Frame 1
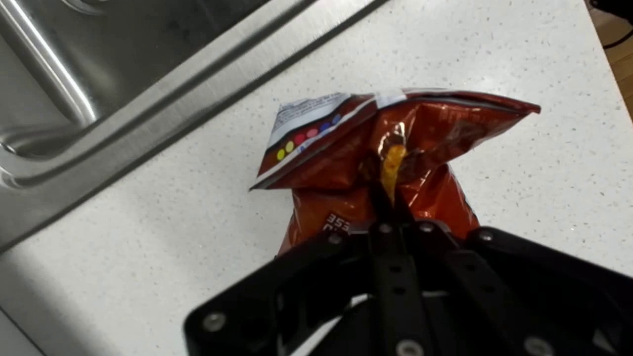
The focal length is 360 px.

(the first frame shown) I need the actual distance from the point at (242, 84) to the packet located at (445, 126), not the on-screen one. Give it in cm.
20.4 centimeters
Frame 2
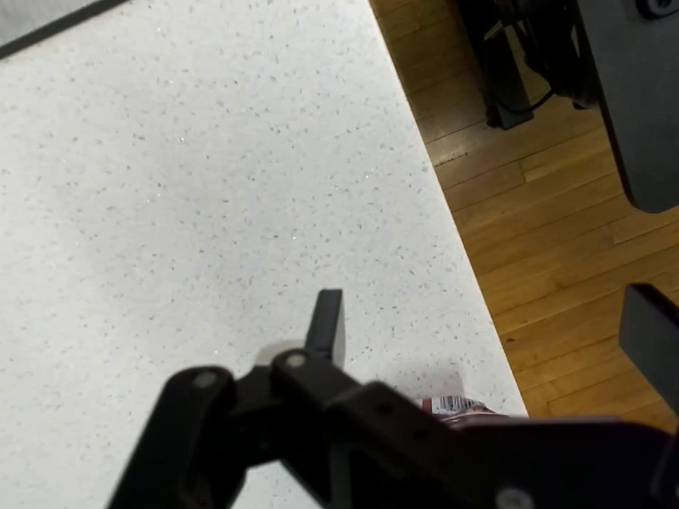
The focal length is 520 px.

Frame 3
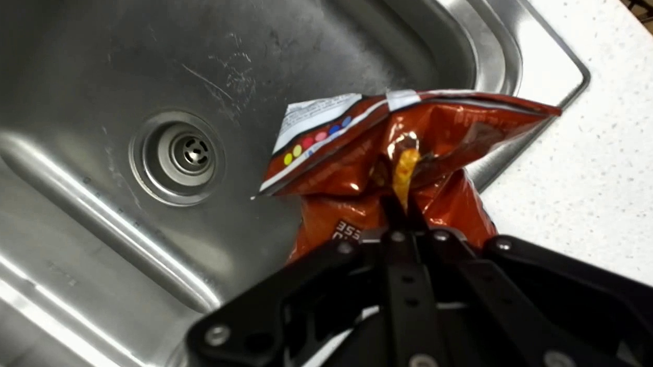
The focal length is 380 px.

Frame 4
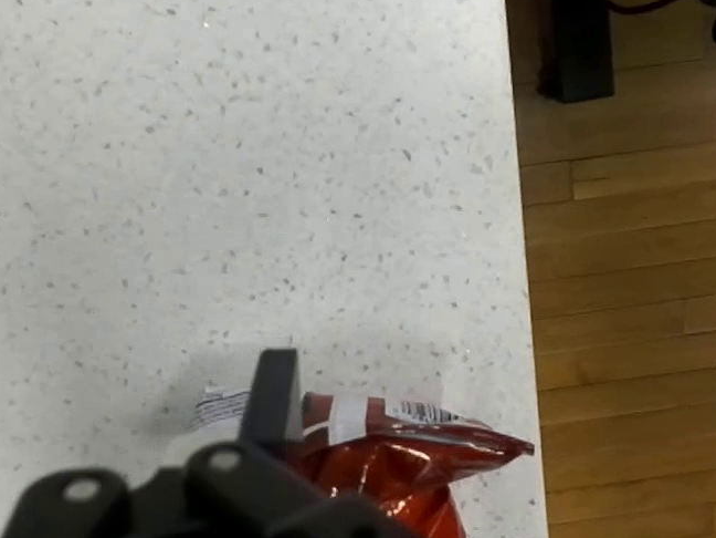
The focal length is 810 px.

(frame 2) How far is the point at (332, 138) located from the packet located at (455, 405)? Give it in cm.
19.4 centimeters
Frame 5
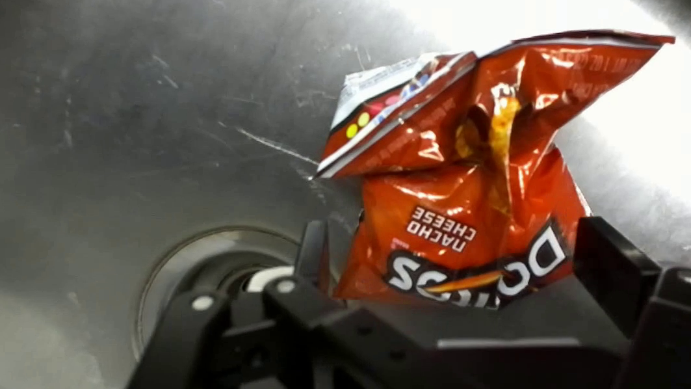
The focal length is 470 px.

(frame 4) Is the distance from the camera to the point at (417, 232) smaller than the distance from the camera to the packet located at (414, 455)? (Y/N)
N
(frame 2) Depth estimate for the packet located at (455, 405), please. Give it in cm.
33.8 centimeters
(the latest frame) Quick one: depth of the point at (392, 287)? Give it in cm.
20.2 centimeters
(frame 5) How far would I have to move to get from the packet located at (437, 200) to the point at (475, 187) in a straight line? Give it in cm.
1.5 centimeters
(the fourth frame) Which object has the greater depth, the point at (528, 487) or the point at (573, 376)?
The point at (573, 376)
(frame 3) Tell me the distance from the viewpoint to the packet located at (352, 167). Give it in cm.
15.9 centimeters
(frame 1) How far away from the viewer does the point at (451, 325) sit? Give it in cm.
8.5 centimeters
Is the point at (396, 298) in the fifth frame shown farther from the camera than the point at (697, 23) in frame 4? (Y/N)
N
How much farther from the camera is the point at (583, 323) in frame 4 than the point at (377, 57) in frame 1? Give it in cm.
91.6 centimeters
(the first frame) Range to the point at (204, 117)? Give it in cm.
31.6 centimeters
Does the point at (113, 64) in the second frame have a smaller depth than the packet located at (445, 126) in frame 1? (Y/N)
N
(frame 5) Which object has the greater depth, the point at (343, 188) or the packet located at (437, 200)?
The point at (343, 188)
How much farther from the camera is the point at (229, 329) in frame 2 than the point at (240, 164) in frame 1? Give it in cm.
5.0 centimeters
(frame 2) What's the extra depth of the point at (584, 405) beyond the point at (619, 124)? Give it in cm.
92.8 centimeters
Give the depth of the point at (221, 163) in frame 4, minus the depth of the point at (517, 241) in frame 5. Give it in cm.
11.2 centimeters
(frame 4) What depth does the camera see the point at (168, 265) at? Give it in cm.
30.3 centimeters
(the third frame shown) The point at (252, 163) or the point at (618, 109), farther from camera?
The point at (252, 163)
